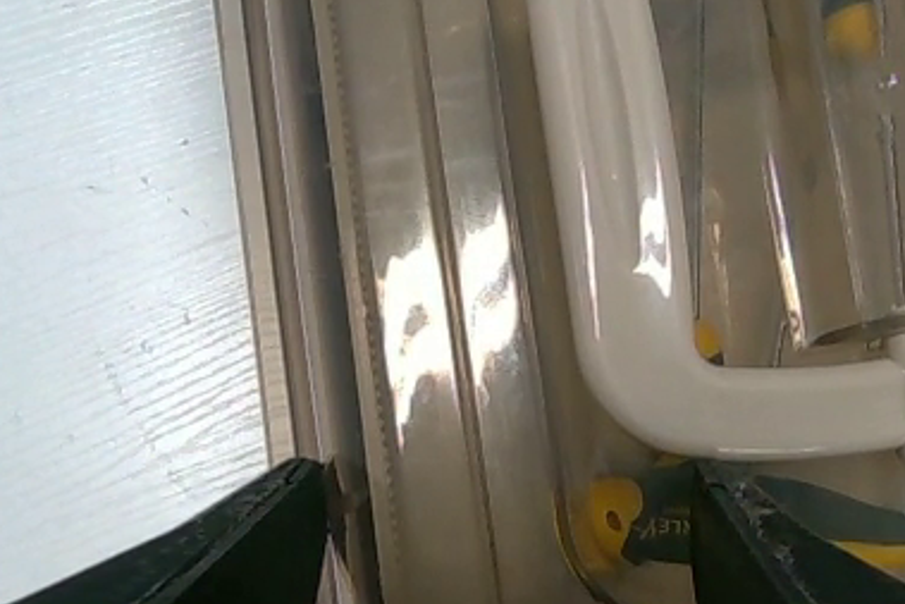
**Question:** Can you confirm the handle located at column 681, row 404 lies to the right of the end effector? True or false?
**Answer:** true

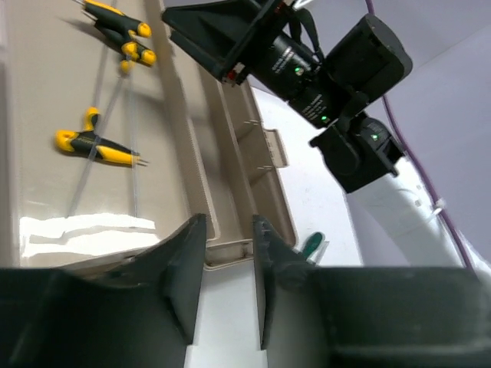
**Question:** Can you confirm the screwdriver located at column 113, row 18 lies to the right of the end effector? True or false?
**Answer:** false

